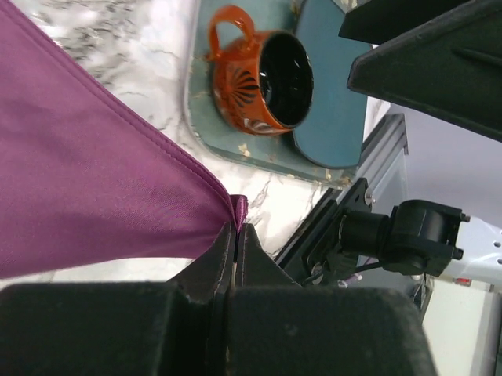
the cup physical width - 80 mm.
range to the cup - 216 mm.
